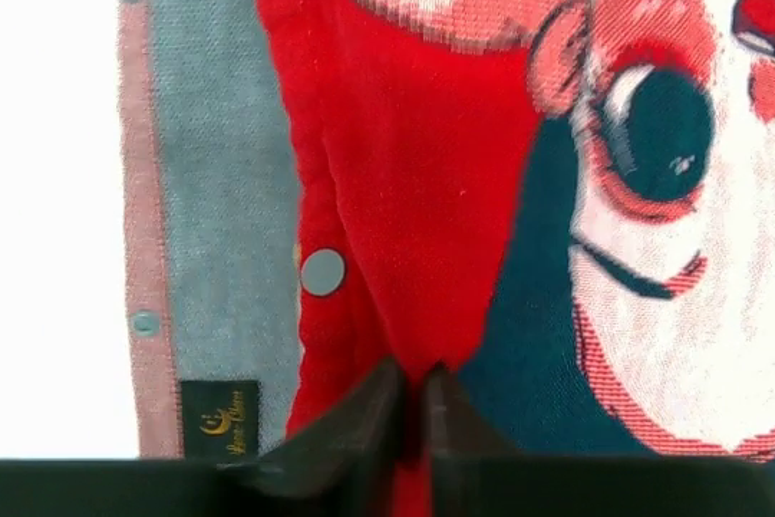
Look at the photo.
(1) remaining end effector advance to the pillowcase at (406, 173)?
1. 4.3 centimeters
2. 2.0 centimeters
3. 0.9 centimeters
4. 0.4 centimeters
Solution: 1.
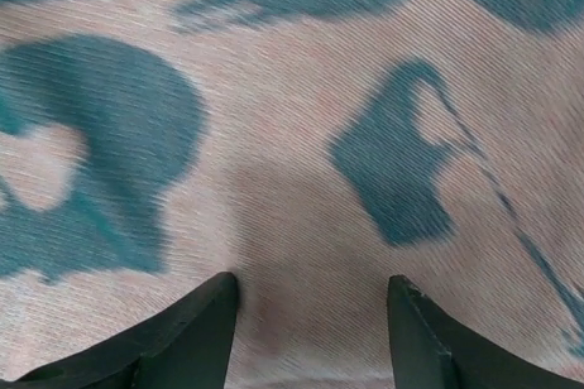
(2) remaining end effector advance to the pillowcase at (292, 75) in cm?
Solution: 3.0 centimeters
